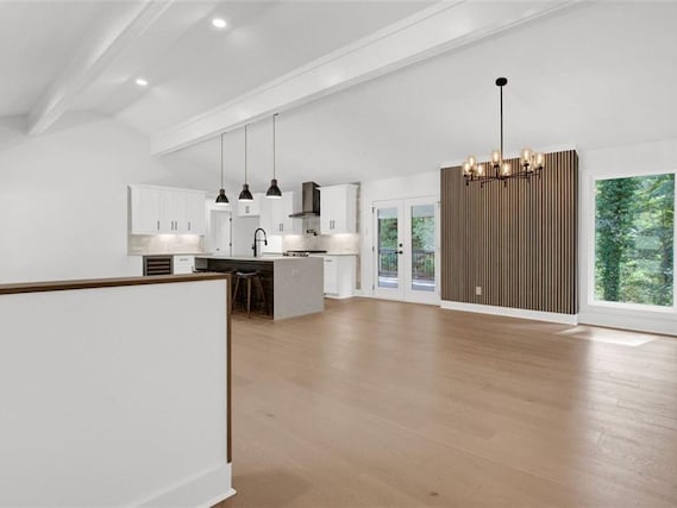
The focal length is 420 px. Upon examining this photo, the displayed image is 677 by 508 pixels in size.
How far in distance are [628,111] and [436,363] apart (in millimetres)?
3758

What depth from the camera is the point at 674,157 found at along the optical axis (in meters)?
5.23

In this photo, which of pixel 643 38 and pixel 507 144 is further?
pixel 507 144

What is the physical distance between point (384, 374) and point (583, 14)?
3.54 meters

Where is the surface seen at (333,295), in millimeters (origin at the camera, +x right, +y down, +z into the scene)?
(-101, 877, 8734)

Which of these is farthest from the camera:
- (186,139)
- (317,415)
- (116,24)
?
(186,139)

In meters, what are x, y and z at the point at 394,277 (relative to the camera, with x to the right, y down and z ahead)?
(1.12, 0.48, 8.38)

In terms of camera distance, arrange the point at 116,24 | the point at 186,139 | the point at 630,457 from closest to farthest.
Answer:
the point at 630,457
the point at 116,24
the point at 186,139

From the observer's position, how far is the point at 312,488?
6.10ft

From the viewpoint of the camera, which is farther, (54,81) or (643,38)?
(54,81)

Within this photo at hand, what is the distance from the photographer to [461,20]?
3.53 m

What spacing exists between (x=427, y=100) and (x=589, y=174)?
2518 millimetres

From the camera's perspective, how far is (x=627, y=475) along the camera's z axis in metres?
2.00

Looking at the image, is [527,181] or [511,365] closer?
[511,365]

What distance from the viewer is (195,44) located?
4.76m

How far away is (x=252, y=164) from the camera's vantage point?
29.8 feet

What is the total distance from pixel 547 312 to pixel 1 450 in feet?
20.4

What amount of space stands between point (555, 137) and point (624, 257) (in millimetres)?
1863

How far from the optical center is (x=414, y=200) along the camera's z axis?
8.01 m

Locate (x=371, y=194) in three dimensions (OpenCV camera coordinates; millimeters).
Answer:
(693, -1238, 8679)

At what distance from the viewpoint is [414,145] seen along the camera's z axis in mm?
6849

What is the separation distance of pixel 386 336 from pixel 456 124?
3144 millimetres

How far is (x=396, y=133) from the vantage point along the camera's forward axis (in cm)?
654
